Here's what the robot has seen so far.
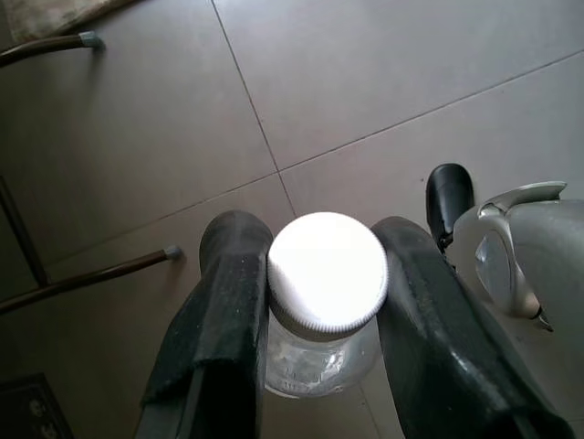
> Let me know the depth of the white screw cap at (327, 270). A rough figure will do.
8 cm
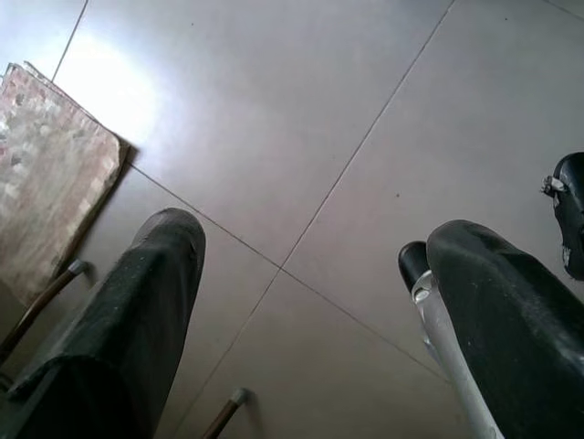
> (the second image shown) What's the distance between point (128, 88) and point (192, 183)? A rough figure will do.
22 cm
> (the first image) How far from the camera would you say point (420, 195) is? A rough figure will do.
63 cm
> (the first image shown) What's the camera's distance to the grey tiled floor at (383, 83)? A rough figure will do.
61 cm
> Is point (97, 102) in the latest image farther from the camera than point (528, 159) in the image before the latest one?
yes
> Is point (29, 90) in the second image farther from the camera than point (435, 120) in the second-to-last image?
yes
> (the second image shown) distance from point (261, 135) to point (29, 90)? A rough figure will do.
49 cm
